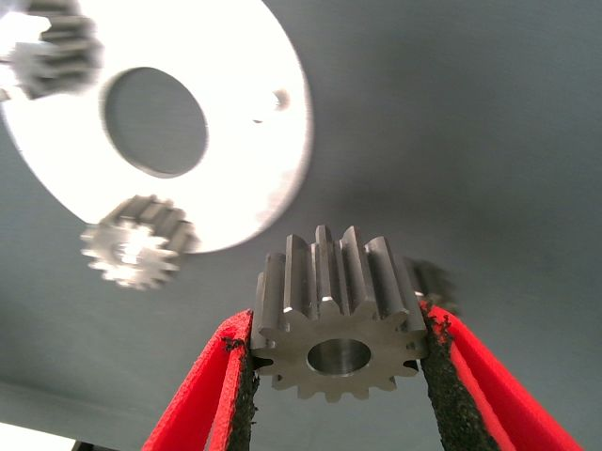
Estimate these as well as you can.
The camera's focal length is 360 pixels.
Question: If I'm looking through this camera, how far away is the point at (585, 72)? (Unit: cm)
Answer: 15.2 cm

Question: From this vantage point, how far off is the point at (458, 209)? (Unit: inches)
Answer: 7.3 in

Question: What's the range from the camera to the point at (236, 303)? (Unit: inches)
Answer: 8.8 in

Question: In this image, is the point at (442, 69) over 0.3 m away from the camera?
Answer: no

